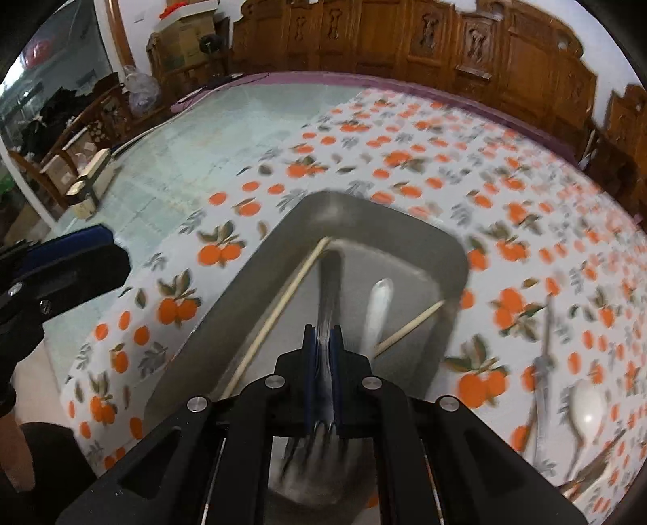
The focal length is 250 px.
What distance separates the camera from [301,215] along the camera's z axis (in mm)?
176

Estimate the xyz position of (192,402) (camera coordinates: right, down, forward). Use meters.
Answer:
(-0.041, 0.041, 0.063)

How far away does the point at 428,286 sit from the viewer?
0.18 meters

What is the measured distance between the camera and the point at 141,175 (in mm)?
360

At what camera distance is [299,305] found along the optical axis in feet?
0.60

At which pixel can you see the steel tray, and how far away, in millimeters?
(376,218), 175 millimeters

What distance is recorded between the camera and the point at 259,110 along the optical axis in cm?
44.0

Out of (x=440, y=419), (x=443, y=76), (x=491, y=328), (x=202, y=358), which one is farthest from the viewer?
(x=443, y=76)

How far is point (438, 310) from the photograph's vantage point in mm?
170

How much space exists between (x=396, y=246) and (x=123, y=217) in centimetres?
39.3

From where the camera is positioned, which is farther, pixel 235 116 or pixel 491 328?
pixel 235 116

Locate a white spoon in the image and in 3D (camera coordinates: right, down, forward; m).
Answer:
(378,311), at (0.041, 0.028, 0.175)

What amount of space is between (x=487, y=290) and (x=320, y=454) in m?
0.18

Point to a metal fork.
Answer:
(328, 319)

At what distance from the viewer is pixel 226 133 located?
389 mm

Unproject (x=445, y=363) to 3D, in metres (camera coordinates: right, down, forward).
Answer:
(0.087, 0.064, 0.152)

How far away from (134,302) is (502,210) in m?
0.41

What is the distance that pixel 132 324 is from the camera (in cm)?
18.6

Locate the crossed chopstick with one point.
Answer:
(409, 329)

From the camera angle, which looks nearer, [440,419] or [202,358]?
[440,419]

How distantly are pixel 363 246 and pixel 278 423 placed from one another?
0.532ft
